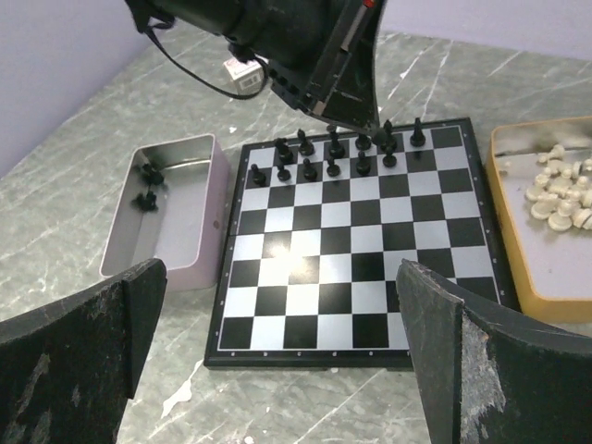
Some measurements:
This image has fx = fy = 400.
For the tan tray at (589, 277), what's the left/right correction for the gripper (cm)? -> 26.5cm right.
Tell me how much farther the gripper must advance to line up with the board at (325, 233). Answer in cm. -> 18.0cm.
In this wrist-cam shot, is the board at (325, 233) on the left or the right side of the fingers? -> Right.
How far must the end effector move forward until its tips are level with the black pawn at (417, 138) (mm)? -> 284mm.
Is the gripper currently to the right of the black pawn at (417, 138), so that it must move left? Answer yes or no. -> No.
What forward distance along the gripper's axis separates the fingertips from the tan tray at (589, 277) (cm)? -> 10.7cm.
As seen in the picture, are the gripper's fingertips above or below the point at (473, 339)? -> Above.
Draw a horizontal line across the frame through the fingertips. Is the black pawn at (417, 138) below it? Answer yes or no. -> No.
